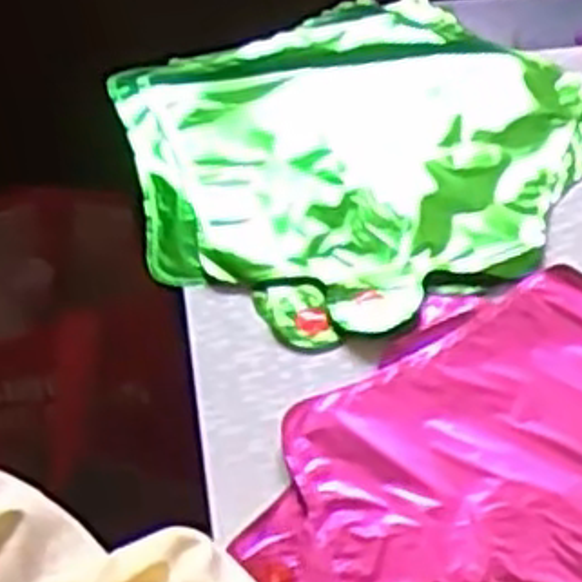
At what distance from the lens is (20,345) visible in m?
1.066

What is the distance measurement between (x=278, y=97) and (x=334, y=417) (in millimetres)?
218

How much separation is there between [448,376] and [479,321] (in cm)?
3.6

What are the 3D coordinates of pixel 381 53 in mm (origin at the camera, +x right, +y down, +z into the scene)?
(54, -141, 667)

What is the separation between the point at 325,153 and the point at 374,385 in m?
0.165

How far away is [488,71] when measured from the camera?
25.91 inches

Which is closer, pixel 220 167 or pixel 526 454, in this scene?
pixel 526 454

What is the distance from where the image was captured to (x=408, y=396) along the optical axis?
496 mm

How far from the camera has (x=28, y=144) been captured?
45.51 inches

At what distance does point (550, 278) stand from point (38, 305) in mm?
731

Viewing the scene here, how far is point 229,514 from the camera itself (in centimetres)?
46.9

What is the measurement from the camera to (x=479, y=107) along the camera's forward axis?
25.88 inches

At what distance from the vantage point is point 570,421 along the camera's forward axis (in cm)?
48.8

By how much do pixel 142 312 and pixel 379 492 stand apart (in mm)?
720

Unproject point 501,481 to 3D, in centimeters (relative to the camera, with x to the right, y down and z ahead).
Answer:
(8.7, 7.9, 46.7)

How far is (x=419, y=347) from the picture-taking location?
0.513m

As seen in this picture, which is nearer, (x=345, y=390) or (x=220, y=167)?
(x=345, y=390)

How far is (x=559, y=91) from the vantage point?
2.100 feet

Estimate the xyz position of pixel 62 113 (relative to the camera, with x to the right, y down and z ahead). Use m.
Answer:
(-0.219, -0.173, 1.131)

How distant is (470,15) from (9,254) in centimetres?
59.9
